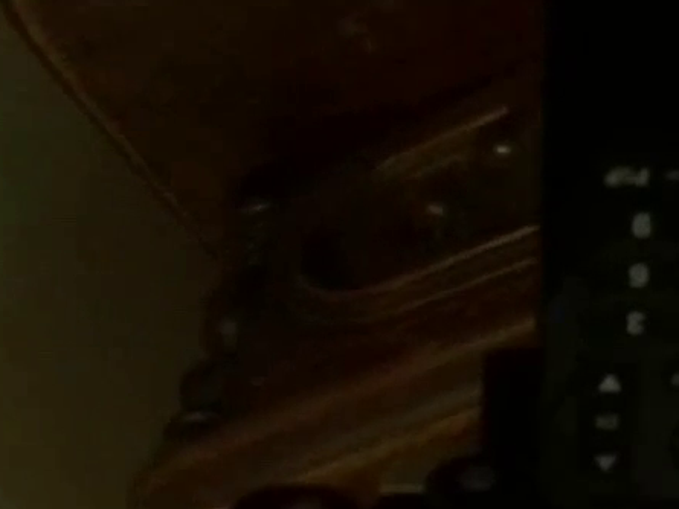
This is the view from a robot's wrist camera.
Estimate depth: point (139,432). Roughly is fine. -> The distance between the lens and point (139,432) is 0.43m.
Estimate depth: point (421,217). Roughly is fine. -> The distance between the lens and point (421,217) is 0.25m.
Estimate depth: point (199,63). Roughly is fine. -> The distance between the lens and point (199,63) is 0.30m.
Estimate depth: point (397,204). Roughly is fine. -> The distance between the lens and point (397,204) is 0.26m.
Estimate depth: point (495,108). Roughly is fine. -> The distance between the lens and point (495,108) is 0.25m.
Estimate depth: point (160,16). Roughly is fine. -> The distance between the lens and point (160,16) is 0.29m.
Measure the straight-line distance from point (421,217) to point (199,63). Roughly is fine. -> The estimated distance from point (199,63) to point (421,217) is 0.09m.
